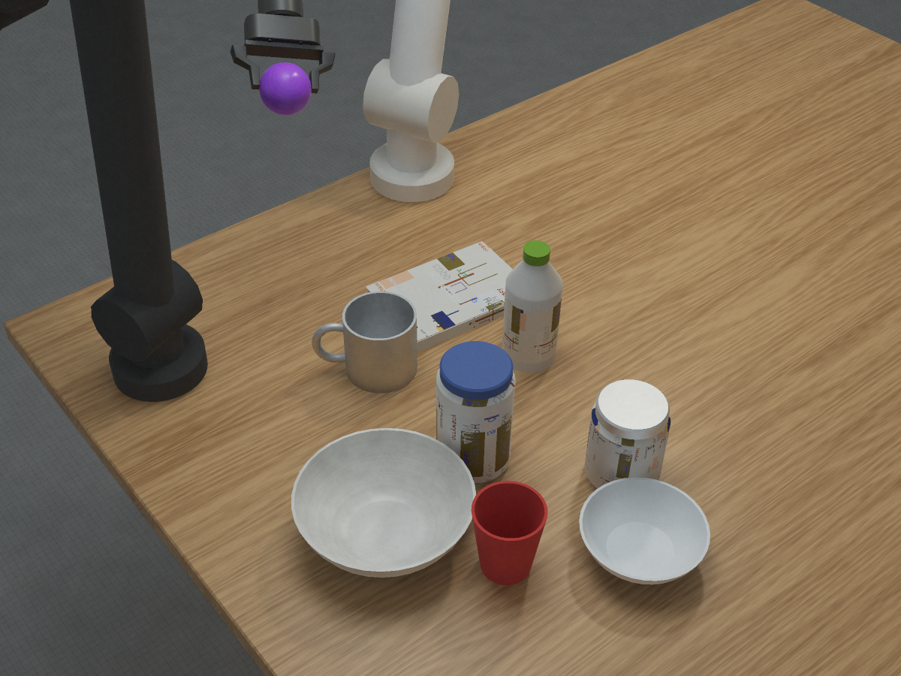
(1) Tell me the distance from the viewpoint to the bottle seen at [532, 310]. Measure in metres. Reply in plain English.
Solution: Its depth is about 1.31 metres.
(2) The jar seen at [477, 406] and the spot at pixel [439, 268]: how much farther off is the second one, in metres? Reply in plain English.
Solution: About 0.33 metres.
(3) What's the depth to the bowl seen at [644, 530], in metres? Reply in plain English.
Solution: About 1.20 metres.
(4) From the bowl seen at [644, 530], how far is the mug seen at [372, 354], in metres? Reply in plain English.
Solution: My estimate is 0.35 metres.
(5) How far is the mug seen at [372, 354] from where the picture was taken, in metres? Reply in plain English.
Solution: Estimated at 1.30 metres.
(6) Give the depth of the spot at pixel [392, 386] relative to the camera. Measure in metres. Reply in plain English.
Solution: That's 1.34 metres.
(7) If I'm looking through this camera, how far away is the spot at pixel [647, 499], in metres? Reply in plain English.
Solution: It's roughly 1.20 metres from the lens.
(8) Give me the range from the camera to the spot at pixel [639, 387]. Measure in metres. Reply in plain English.
Solution: 1.20 metres from the camera.
